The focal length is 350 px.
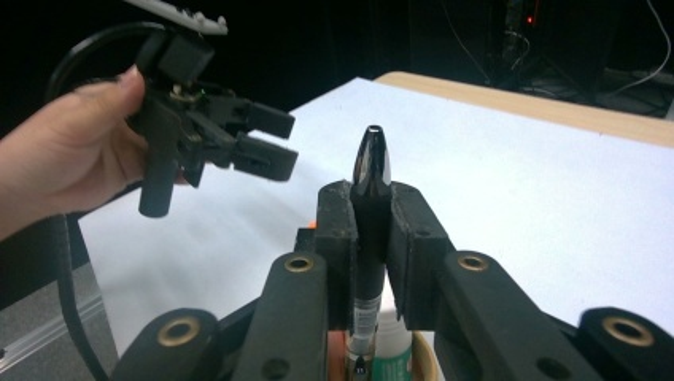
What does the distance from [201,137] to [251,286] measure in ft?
0.485

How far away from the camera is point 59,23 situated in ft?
2.956

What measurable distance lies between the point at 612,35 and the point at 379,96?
1183 millimetres

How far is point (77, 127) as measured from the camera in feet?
0.712

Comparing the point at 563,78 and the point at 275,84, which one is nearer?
the point at 275,84

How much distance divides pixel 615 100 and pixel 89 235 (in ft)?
5.875

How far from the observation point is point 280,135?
330 mm

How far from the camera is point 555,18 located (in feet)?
4.932

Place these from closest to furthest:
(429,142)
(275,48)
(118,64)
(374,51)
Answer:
(429,142), (118,64), (275,48), (374,51)

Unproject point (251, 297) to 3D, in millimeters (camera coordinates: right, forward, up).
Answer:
(-72, 294, -92)

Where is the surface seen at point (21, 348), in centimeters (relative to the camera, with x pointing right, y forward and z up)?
(-98.6, 107.8, -49.7)

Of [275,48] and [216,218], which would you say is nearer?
[216,218]

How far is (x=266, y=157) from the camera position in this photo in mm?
228

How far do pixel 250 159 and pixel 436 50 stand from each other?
1.441 metres

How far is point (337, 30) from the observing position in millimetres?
1482

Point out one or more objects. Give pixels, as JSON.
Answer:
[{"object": "black pen", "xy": [369, 169]}]

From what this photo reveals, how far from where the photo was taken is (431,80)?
2.036 ft

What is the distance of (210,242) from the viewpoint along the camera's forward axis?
35.9cm
